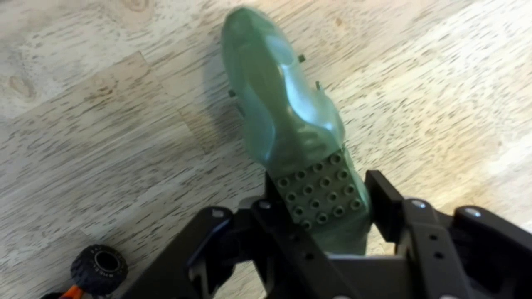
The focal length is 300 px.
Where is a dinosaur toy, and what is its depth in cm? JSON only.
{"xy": [279, 95], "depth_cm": 12.1}
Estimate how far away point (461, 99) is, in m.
0.203
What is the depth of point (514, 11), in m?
0.191
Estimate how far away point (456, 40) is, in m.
0.187
